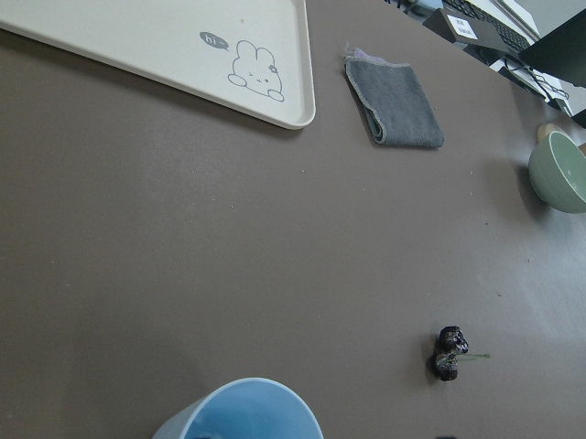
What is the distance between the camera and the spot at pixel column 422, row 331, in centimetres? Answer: around 39.4cm
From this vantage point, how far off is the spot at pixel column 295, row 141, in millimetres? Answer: around 403mm
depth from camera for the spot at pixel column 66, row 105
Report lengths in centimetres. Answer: around 29.2cm
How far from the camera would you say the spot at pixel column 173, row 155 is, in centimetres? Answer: around 32.3cm
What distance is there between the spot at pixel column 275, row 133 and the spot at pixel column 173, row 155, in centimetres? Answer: around 10.7cm
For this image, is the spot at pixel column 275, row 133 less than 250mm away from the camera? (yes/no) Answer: no
